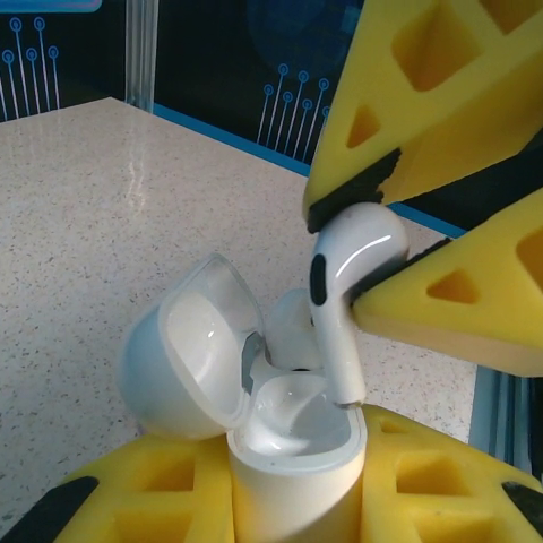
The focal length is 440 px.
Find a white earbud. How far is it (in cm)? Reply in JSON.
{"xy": [363, 246], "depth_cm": 6.6}
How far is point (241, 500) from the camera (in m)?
0.06
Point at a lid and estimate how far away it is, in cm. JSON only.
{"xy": [190, 351], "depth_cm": 6.2}
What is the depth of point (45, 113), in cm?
67.7
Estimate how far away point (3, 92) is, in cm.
61.1
